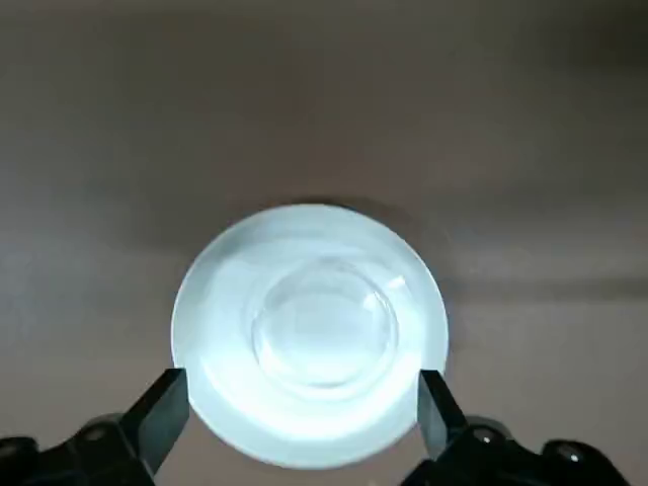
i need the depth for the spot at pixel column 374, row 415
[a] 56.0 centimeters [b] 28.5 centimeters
b
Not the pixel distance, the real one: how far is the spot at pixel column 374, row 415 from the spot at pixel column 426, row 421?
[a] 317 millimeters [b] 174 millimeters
b
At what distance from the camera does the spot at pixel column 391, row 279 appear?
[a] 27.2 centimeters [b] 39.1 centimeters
a
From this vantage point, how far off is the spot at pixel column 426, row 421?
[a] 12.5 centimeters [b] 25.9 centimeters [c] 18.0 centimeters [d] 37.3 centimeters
a
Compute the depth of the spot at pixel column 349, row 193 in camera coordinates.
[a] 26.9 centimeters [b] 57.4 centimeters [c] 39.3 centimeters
a
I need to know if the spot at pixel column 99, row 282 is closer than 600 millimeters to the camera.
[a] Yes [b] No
a
